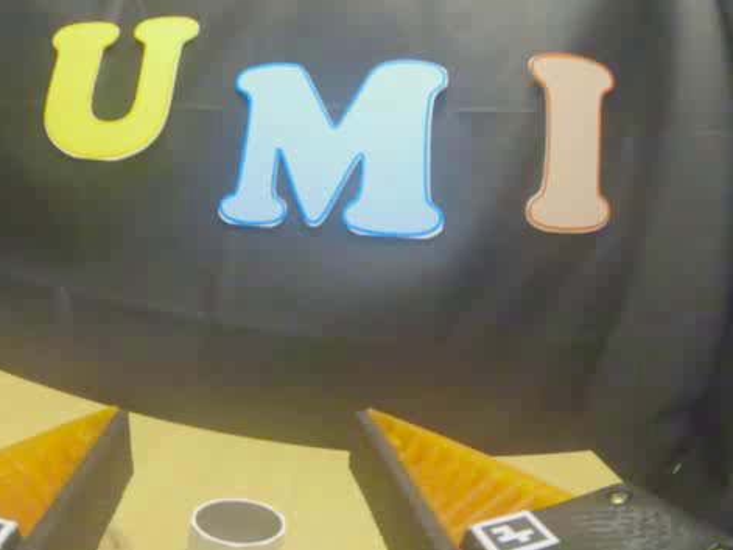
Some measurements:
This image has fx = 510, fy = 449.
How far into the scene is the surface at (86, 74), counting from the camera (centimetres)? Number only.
73.2
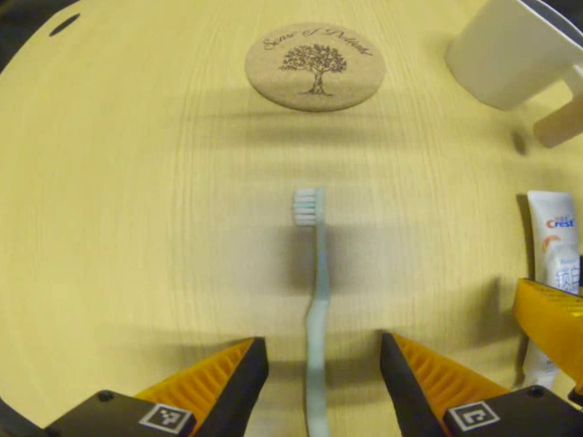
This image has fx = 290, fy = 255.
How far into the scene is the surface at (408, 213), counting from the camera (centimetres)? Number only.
16.7
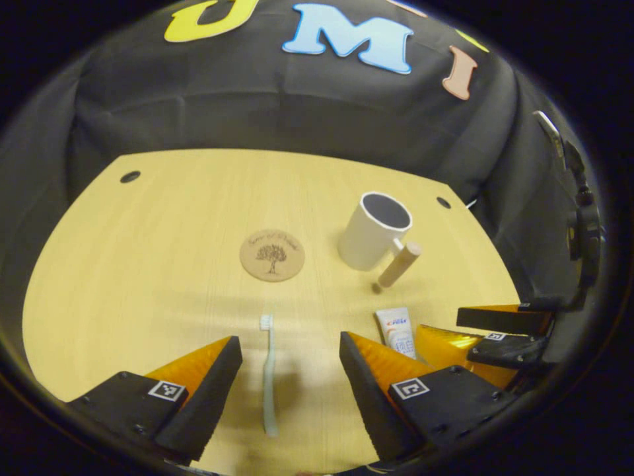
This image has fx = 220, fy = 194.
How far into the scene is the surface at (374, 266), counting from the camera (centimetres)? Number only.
34.3
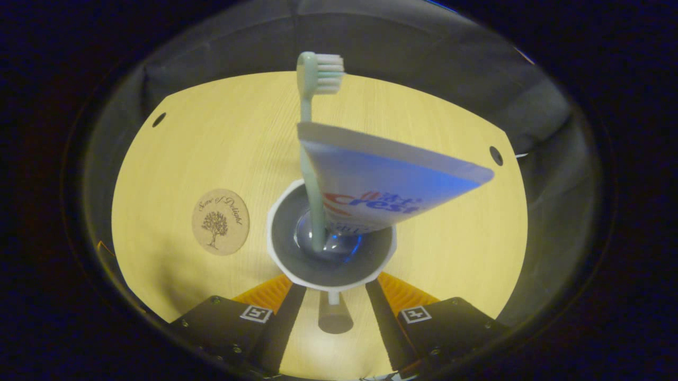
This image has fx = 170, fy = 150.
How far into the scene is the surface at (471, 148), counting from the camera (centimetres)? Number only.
25.1
